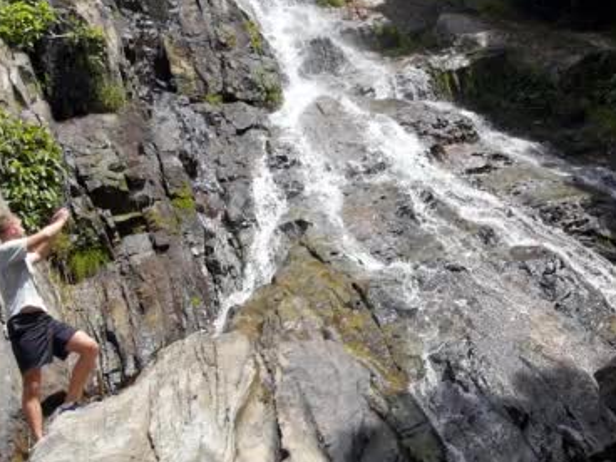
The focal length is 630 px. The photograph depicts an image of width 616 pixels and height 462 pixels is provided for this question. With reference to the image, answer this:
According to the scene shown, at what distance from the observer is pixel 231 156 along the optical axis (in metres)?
12.7

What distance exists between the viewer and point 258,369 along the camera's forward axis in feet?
22.1

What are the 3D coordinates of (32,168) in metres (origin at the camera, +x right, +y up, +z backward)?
(-3.65, 0.84, -8.63)

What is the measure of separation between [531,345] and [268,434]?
4008 mm

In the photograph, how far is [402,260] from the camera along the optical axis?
9974 millimetres

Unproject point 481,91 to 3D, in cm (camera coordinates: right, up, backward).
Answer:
(458, 369, -1644)

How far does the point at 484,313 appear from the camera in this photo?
862 cm

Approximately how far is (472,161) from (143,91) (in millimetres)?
6977

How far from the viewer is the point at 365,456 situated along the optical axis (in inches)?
242

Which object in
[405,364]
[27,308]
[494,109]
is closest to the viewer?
[27,308]

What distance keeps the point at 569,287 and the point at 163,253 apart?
239 inches

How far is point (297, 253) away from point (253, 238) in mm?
1427

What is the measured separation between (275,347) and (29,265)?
2.75 meters

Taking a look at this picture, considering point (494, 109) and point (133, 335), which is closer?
point (133, 335)

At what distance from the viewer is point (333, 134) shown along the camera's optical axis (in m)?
14.0

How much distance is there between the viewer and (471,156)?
13344 millimetres

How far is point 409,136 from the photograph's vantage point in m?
13.9

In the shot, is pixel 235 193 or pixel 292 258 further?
pixel 235 193

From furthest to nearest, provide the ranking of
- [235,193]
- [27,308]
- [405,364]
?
1. [235,193]
2. [405,364]
3. [27,308]

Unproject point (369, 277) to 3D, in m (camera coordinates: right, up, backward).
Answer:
(0.91, -0.68, -9.32)

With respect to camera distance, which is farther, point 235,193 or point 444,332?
point 235,193

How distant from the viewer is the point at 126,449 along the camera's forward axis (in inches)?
200

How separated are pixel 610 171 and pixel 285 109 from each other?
7457 millimetres
